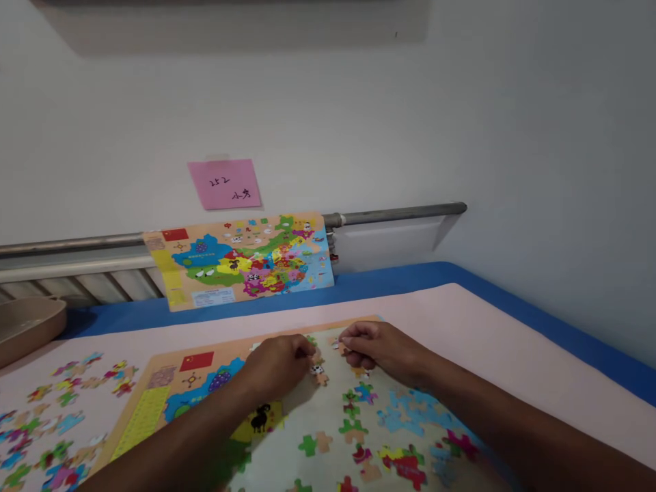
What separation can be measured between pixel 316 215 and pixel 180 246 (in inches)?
13.46

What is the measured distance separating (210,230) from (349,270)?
46.1 cm

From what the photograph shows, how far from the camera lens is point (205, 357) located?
36.6cm

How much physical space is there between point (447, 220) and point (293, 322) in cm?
60.8

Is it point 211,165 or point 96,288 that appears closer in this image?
point 211,165

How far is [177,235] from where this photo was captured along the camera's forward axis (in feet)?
1.52

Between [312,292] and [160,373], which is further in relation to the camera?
[312,292]

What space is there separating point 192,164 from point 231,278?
366 millimetres

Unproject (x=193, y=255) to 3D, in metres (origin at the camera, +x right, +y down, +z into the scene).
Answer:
(-0.327, 0.031, 0.488)

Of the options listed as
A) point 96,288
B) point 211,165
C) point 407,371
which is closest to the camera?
point 407,371

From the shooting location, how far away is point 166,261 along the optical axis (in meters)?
0.48

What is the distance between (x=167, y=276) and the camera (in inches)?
19.37

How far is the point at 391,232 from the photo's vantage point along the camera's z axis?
706mm

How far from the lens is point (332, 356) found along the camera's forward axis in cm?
37.2

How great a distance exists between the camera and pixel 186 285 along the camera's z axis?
50.5 centimetres

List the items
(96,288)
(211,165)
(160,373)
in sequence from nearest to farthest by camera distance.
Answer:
(160,373) → (211,165) → (96,288)

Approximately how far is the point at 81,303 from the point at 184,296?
1.037 feet

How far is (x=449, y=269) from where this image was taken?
61.9 centimetres

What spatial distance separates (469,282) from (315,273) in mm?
375

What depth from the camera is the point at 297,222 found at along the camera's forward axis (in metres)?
0.52

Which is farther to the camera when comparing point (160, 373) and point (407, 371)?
point (160, 373)

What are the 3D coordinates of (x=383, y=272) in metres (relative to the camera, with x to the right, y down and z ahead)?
(0.156, 0.101, 0.642)

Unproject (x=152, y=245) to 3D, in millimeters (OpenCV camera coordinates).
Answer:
(-412, 0, 461)
